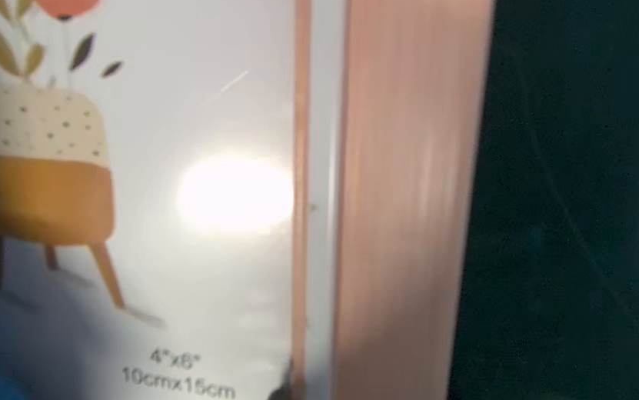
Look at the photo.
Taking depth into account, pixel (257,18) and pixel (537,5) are 42 millimeters apart.
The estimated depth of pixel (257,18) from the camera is 75 millimeters.
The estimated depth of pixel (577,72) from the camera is 76 millimeters.
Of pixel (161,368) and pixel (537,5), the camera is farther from pixel (161,368).
